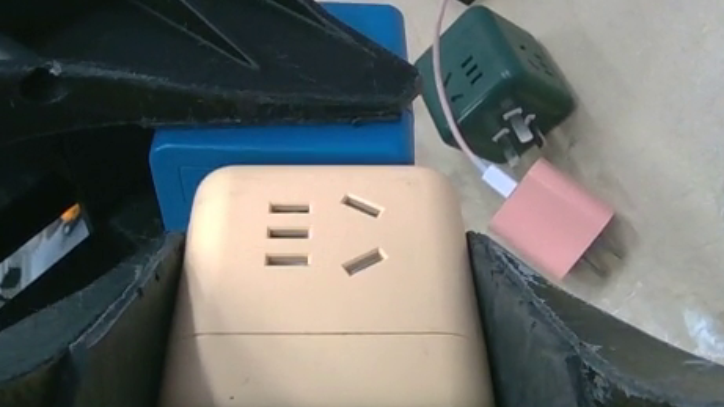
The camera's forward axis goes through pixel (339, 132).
Report x, y, z in cm for the blue cube socket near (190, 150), relative to the camera, with axes x right, y down, z forward. -3.2, 0.4, 14.7
Vector, fingertips to the beige cube adapter, camera axes x right, y down, z forward, cm. 0.0, 1.5, -4.0
